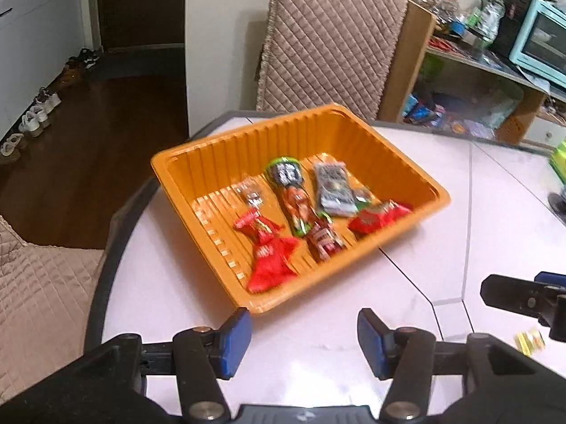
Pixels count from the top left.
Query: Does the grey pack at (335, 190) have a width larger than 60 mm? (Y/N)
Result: N
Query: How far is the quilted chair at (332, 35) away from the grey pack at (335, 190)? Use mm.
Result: 795 mm
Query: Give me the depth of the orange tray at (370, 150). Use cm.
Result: 42.5 cm
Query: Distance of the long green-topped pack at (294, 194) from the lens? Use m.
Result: 0.376 m
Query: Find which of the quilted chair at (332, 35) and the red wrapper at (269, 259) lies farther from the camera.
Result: The quilted chair
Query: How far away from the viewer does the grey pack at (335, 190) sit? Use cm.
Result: 39.9 cm
